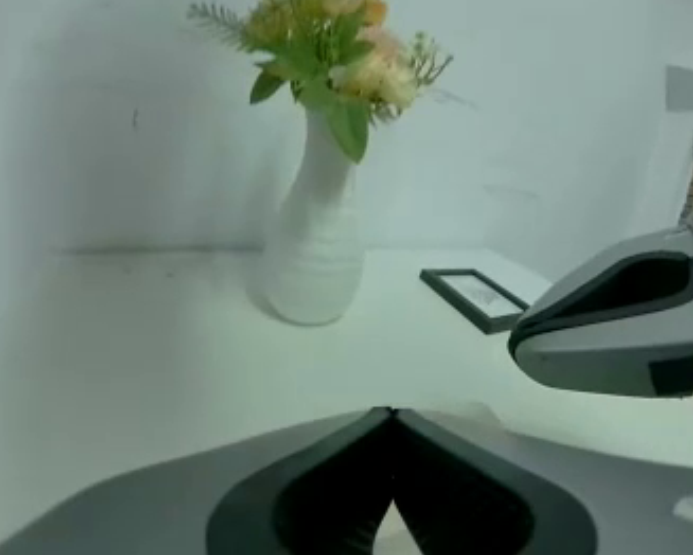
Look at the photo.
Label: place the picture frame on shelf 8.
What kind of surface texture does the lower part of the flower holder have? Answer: It has faint horizontal ridges running around it.
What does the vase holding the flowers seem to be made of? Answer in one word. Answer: Ceramic
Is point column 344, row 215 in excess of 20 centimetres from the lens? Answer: yep
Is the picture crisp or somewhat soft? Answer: The picture is somewhat soft and hazy, with little fine detail.
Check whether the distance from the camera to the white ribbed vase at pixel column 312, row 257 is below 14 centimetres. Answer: nope
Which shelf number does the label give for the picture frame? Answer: The label says the picture frame goes on shelf 8.
